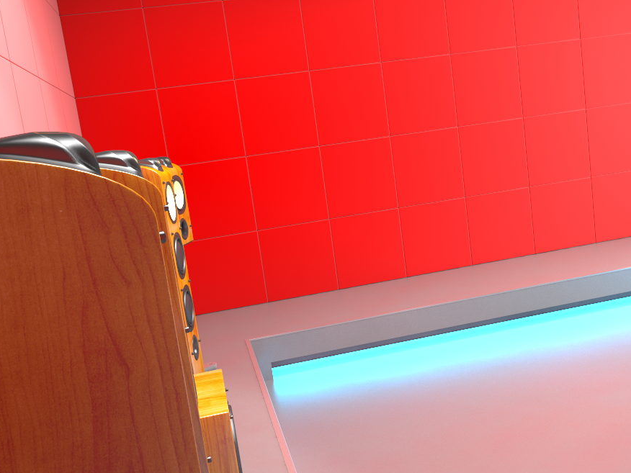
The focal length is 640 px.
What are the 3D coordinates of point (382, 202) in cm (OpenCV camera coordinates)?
(46, -24, 443)

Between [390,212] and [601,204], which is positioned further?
[601,204]

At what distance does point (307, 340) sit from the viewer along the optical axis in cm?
361

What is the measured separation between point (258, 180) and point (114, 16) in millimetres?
1355

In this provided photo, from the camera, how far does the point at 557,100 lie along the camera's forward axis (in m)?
4.61

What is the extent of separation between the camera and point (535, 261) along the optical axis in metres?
4.47

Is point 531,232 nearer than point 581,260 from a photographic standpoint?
No

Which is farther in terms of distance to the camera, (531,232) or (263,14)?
(531,232)

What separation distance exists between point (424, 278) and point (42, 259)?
411cm

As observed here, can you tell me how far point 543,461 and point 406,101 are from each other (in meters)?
2.69

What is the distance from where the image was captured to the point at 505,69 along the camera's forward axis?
4504mm

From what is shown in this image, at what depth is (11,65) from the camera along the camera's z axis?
252cm

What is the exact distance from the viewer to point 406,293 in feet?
13.4

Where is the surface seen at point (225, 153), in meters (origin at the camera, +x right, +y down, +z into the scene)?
(-0.59, -0.54, 4.19)

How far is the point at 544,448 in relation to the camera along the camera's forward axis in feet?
8.05

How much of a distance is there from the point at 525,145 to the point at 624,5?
1250 mm

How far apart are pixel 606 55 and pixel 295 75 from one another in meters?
2.30

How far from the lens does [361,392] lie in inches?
128

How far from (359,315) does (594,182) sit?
2.25 m

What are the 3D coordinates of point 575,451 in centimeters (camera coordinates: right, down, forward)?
(98, 81, 240)

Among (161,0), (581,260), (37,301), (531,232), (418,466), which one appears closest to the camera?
(37,301)

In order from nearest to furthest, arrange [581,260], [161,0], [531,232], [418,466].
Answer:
1. [418,466]
2. [161,0]
3. [581,260]
4. [531,232]

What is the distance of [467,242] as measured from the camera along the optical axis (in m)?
4.60
